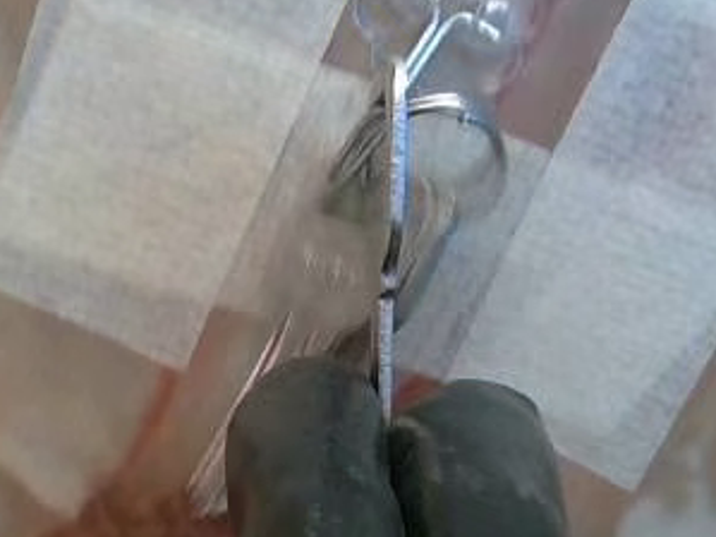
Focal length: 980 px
Q: delta depth the spot at pixel (537, 65) vs the spot at pixel (432, 435)?
A: 0.037 m.
Q: Tell me the distance from the camera to the small metal hook at pixel (439, 10).
A: 0.122 m.
Q: How far away from the viewer does the spot at pixel (712, 176) sit?
A: 0.130 m.
Q: Tell me if the spot at pixel (408, 272) is nearer to the camera than 0.2 m. Answer yes or no.
A: Yes.
